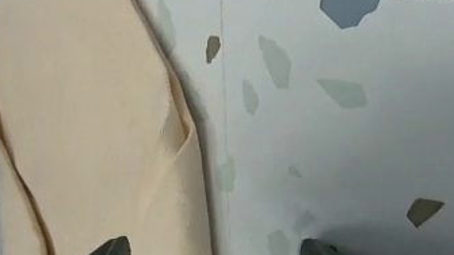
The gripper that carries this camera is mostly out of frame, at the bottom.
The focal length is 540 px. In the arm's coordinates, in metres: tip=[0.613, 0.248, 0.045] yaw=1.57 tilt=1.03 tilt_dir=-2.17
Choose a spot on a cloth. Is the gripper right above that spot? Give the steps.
Cloth: at (90, 124)
Going straight down, the gripper lands at: (276, 229)
Offset right in the picture: about -0.127 m
Offset up in the picture: about 0.007 m
Picture right, in the arm's axes = (cos(yaw), sin(yaw)) = (cos(1.57), sin(1.57)) = (0.001, 1.000)
Picture up, in the arm's axes = (-sin(yaw), cos(yaw)) = (-1.000, 0.001)
Move = offset right * picture right + offset up * picture up = -0.127 * (0.001, 1.000) + 0.007 * (-1.000, 0.001) = (-0.007, -0.127) m
New position = tip + move = (0.613, 0.248) + (-0.007, -0.127) = (0.606, 0.121) m
Distance to move = sqrt((-0.007)^2 + (-0.127)^2) = 0.127 m
Lined up (within 0.02 m)? 0.127 >= 0.02, so no
